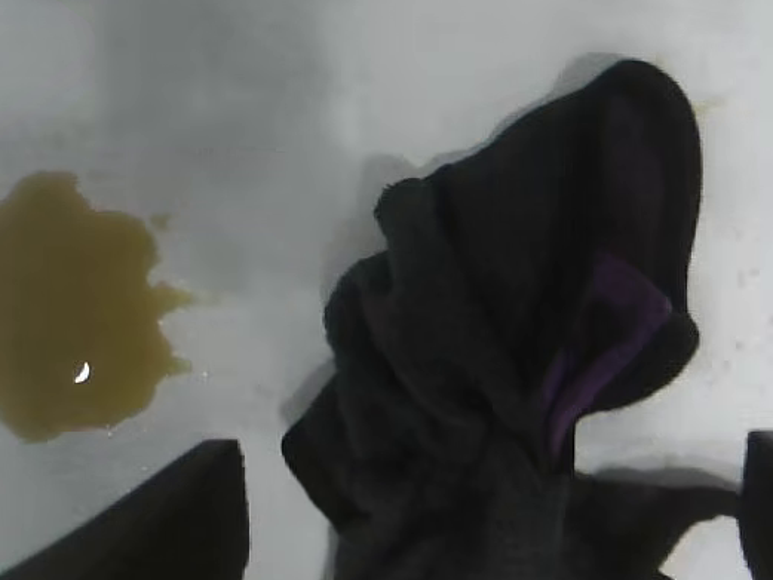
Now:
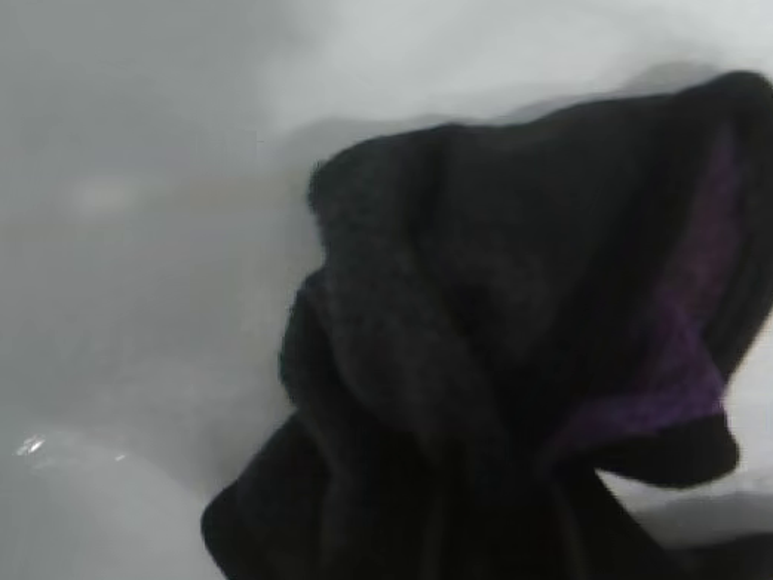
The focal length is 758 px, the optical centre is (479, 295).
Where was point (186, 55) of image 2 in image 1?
[175, 3]
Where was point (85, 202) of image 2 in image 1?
[103, 106]
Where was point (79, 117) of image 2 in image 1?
[101, 45]
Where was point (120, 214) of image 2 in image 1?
[127, 115]
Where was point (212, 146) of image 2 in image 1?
[191, 68]
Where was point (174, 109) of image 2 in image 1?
[165, 41]
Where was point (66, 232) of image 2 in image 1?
[89, 127]
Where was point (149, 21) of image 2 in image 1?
out of view
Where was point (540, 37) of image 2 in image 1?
out of view
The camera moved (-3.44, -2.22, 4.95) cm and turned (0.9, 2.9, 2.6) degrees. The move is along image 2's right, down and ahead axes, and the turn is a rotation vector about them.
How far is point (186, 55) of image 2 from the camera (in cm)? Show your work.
Match in image 1: (175, 3)
Lens distortion: small
With the camera's turn undone = (175, 3) rotated by (-0.9, -2.9, -2.6) degrees = (118, 25)
Shift in x = 118 - 186 = -68 px
Pixels from centre = 118 - 479 = -361 px
Depth = (focal length * move right - pixels from centre * move ahead) / shift = (758 * (-3.44) - (-361) * 4.95) / (-68) = (-2607.52 - (-1786.95)) / (-68) = -820.57 / (-68) = 12.1 cm
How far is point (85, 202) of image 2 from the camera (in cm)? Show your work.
Match in image 1: (103, 106)
Lens distortion: small
With the camera's turn undone = (103, 106) rotated by (-0.9, -2.9, -2.6) degrees = (47, 132)
Shift in y = 132 - 202 = -70 px
Pixels from centre = 132 - 295 = -163 px
Depth = (focal length * move down - pixels from centre * move ahead) / shift = (758 * (-2.22) - (-163) * 4.95) / (-70) = (-1682.76 - (-806.85)) / (-70) = -875.91 / (-70) = 12.5 cm
